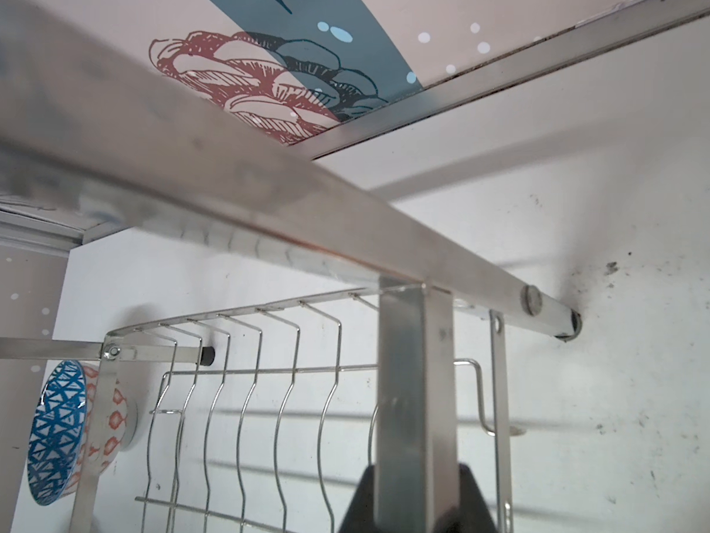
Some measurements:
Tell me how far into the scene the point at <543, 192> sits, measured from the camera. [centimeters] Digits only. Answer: 21.2
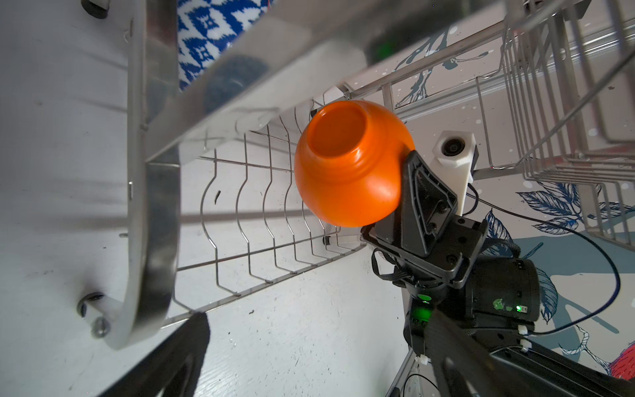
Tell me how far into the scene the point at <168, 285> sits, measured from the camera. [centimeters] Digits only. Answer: 8.4
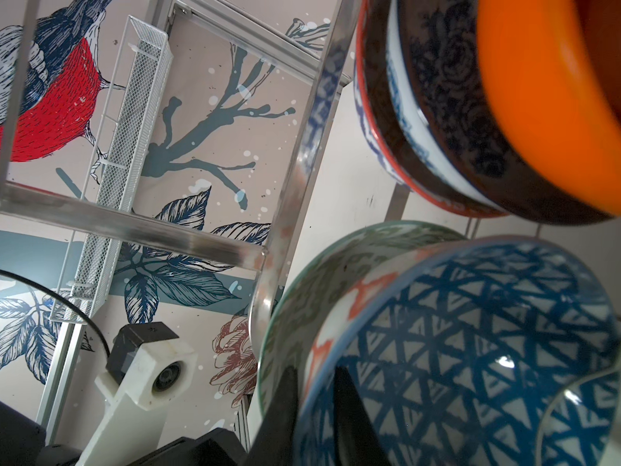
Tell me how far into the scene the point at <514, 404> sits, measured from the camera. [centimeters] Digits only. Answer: 11.2
